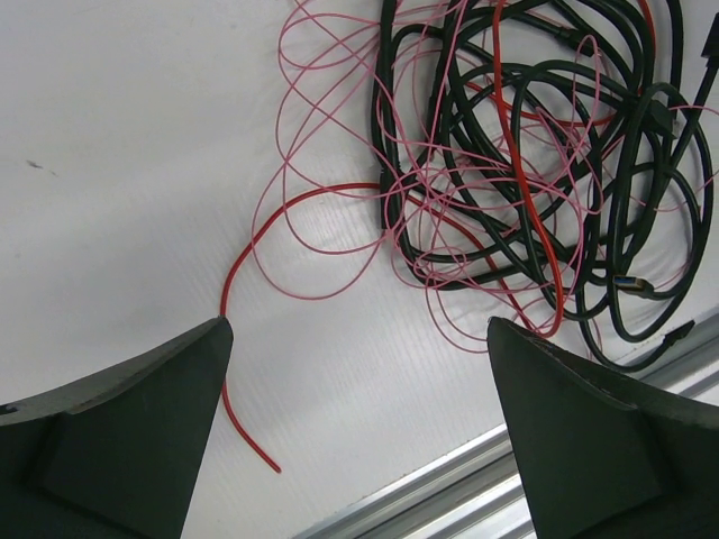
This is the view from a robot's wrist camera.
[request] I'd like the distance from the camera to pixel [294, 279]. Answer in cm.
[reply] Roughly 27.2 cm.
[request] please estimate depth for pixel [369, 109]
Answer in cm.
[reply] Roughly 27.1 cm.
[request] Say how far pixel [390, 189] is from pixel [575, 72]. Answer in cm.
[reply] Roughly 13.2 cm.
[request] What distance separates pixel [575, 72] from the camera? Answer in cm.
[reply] Roughly 25.6 cm.
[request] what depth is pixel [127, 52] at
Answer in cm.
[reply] Roughly 24.1 cm.
